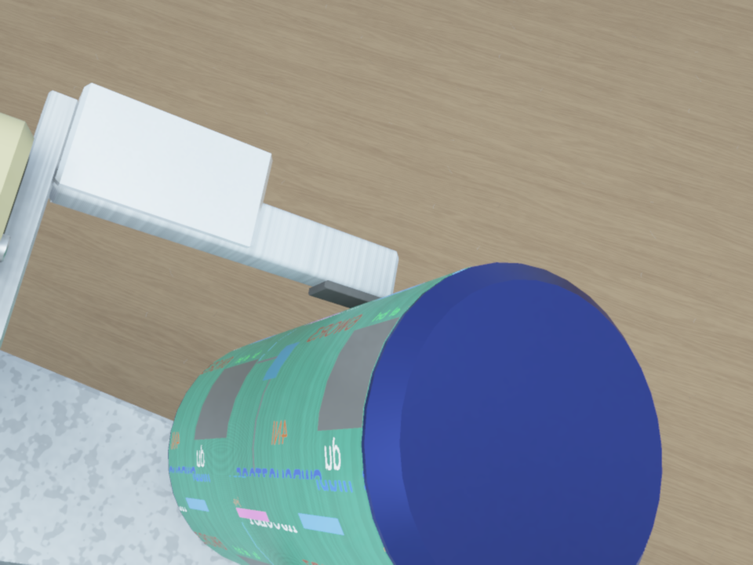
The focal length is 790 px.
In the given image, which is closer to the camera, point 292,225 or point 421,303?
point 421,303

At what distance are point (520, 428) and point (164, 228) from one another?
0.087m

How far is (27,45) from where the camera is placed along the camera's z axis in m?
1.417

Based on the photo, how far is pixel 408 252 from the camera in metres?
1.213

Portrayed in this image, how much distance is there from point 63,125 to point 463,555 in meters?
0.115

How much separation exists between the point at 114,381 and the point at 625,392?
1.073 m

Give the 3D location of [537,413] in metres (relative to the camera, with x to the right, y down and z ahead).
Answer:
(0.028, 0.023, 0.137)

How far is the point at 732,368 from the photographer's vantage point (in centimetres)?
111.8

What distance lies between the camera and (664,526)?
3.360ft

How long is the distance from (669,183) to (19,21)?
117.4 centimetres

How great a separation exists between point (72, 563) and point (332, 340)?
0.554 feet

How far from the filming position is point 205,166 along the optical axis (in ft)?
0.570

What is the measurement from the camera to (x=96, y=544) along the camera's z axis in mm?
269

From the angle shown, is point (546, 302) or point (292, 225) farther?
point (292, 225)

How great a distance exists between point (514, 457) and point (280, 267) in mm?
75

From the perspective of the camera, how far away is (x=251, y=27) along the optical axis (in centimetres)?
142.5

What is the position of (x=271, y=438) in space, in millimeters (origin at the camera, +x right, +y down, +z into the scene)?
(-21, 31, 157)

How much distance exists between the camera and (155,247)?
122.6cm

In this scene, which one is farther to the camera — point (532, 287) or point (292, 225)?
point (292, 225)

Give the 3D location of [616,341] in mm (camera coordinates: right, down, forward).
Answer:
(45, 11, 149)

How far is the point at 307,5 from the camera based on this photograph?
1.447 meters
